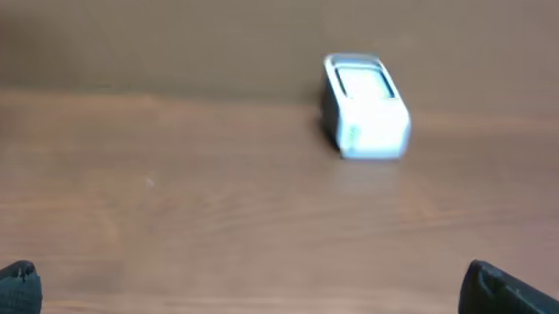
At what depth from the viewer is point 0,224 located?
1.076 feet

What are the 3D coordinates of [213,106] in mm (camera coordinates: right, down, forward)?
(-100, -76, 590)

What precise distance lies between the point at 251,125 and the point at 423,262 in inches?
11.21

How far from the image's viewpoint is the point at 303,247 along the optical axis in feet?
1.188

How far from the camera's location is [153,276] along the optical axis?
1.015 feet

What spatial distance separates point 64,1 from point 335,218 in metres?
0.469

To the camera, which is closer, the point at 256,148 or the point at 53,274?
the point at 53,274

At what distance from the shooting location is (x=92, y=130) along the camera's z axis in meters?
0.484

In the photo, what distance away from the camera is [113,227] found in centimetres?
34.6

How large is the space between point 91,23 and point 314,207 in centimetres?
41.2

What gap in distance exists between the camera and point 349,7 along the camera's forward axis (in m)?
0.583

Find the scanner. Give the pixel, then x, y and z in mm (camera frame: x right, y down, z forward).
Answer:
(365,105), at (104, -64, 499)

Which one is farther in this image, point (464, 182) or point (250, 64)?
point (250, 64)

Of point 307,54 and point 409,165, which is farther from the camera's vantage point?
point 307,54

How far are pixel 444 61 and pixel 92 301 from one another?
598mm

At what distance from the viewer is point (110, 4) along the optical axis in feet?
1.750

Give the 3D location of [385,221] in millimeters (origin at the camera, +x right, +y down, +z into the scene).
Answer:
(105, 64, 410)

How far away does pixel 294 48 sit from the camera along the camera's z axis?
602mm
